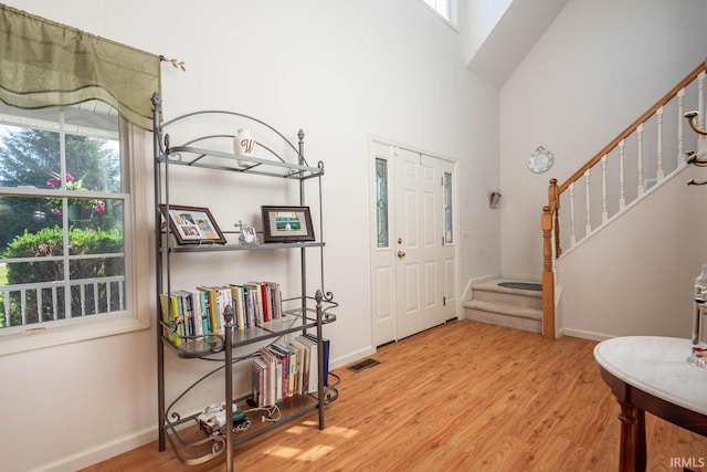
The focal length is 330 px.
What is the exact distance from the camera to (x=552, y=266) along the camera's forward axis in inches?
143

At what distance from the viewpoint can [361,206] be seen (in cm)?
318

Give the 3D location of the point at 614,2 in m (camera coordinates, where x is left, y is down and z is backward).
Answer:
(-3.44, -3.07, -4.31)

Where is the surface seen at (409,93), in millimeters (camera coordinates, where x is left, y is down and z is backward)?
(-636, -1625, -3738)

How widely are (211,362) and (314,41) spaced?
2631 mm

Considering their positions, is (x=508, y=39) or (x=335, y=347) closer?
(x=335, y=347)

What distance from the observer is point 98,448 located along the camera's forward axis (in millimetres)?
1773

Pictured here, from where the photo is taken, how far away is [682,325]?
3105 mm

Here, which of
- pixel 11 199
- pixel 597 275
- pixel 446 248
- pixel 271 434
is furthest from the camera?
pixel 446 248

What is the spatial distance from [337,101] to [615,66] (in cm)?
399

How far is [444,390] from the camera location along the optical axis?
2496 millimetres

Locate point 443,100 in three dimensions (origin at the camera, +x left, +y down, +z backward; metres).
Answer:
(-1.17, -1.76, -4.25)

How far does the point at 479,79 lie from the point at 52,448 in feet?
19.2

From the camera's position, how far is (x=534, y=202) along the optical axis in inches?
197

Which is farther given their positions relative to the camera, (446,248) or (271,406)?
(446,248)

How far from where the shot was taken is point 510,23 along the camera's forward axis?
14.3ft

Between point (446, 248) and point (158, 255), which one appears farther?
point (446, 248)

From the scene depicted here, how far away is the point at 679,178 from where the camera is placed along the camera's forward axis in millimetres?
3094

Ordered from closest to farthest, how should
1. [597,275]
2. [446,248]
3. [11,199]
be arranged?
[11,199]
[597,275]
[446,248]

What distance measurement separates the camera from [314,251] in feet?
9.04

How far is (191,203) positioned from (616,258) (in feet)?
13.2

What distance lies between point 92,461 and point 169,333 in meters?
0.77

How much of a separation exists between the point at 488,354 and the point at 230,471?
2.50 metres
